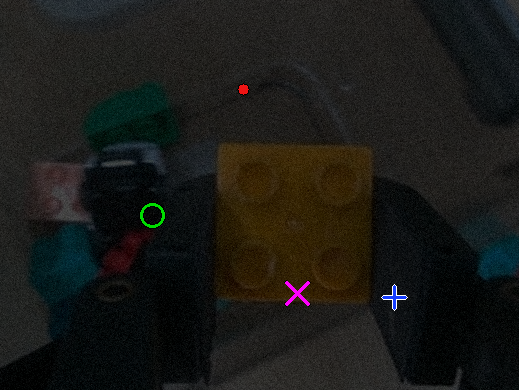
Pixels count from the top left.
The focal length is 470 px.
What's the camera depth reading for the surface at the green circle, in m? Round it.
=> Roughly 0.23 m.
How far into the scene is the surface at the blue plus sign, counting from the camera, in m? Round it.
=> Approximately 0.09 m.
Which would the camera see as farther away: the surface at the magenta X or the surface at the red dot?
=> The surface at the red dot is the farther one.
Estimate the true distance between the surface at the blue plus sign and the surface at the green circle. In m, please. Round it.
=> I'd say 0.17 m.
